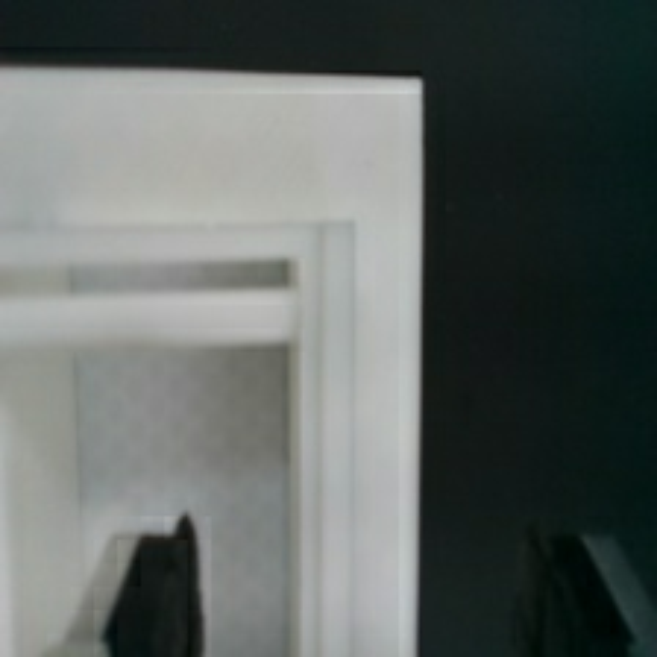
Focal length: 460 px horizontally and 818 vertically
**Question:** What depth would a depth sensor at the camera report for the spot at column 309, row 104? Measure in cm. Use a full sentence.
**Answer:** The distance from the camera to the spot at column 309, row 104 is 11.1 centimetres.

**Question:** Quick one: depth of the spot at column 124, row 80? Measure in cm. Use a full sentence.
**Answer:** In this image, the depth of the spot at column 124, row 80 is roughly 10.4 centimetres.

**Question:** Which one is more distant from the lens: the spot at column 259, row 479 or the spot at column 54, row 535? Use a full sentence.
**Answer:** From the camera's viewpoint, the farther of the spot at column 259, row 479 and the spot at column 54, row 535 is the spot at column 259, row 479.

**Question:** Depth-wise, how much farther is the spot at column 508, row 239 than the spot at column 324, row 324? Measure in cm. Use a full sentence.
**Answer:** The camera's distance to the spot at column 508, row 239 is greater than its distance to the spot at column 324, row 324 by 6.2 centimetres.

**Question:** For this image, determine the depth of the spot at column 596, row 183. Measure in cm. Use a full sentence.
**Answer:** Looking through the camera, the spot at column 596, row 183 is about 15.4 centimetres away.

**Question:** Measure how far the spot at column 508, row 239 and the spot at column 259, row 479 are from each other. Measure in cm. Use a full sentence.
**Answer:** The distance separating the spot at column 508, row 239 and the spot at column 259, row 479 is roughly 9.1 centimetres.

